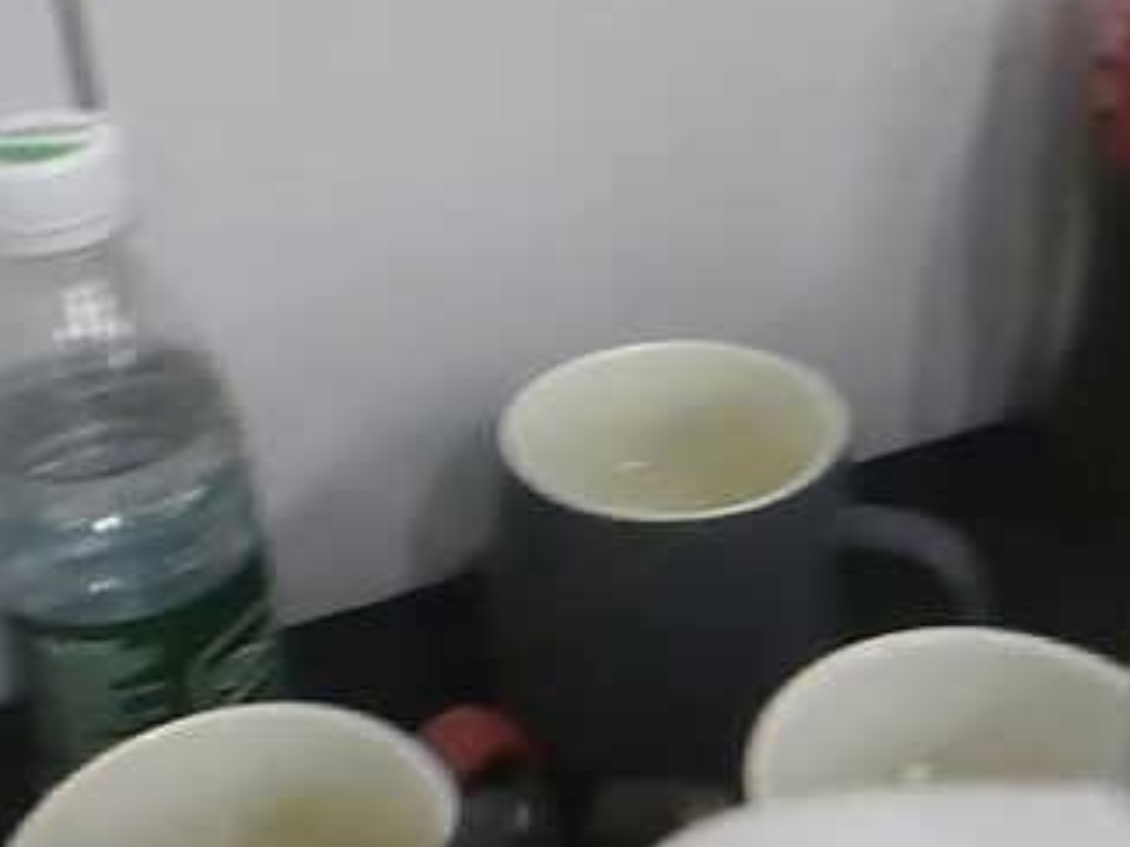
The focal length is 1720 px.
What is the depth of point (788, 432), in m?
0.399
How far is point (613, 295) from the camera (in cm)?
44.2
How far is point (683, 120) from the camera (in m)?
0.424
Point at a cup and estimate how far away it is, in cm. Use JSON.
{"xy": [676, 516], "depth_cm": 35.5}
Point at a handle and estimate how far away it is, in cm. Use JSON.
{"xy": [918, 537], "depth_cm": 37.7}
